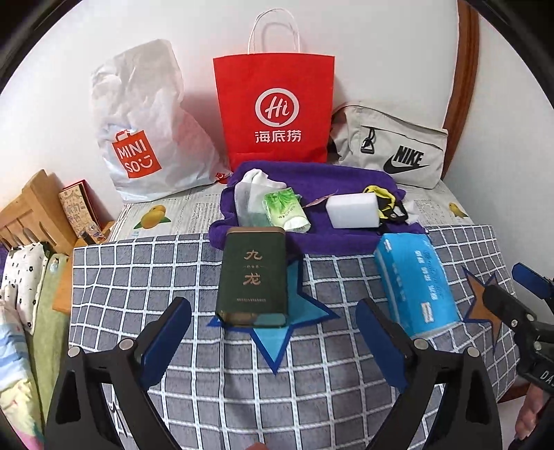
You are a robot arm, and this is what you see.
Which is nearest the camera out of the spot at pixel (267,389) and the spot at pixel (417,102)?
spot at pixel (267,389)
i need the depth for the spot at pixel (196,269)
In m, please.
0.307
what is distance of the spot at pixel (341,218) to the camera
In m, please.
0.333
